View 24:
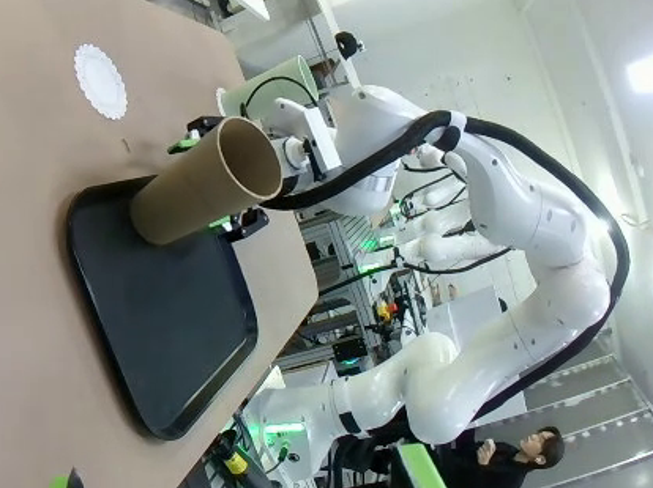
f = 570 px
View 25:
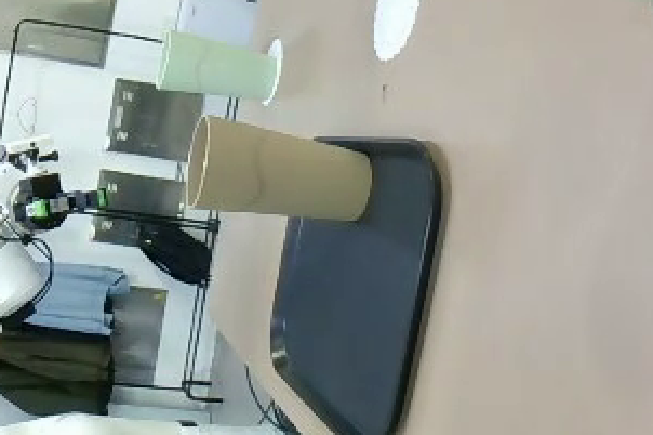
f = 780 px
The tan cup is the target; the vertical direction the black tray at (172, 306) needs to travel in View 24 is up.
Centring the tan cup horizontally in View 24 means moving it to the right.
